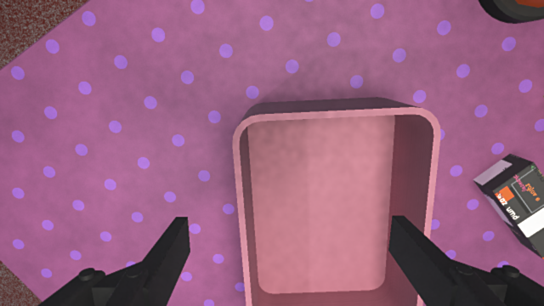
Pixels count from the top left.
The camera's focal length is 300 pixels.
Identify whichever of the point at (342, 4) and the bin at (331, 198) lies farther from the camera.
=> I think the bin at (331, 198).
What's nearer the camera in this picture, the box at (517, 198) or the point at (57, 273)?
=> The box at (517, 198) is closest.
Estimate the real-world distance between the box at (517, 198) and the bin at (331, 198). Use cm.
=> They're about 17.6cm apart.
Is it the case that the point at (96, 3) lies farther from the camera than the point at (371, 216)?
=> no
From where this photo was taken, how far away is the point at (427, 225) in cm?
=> Approximately 24.8cm.
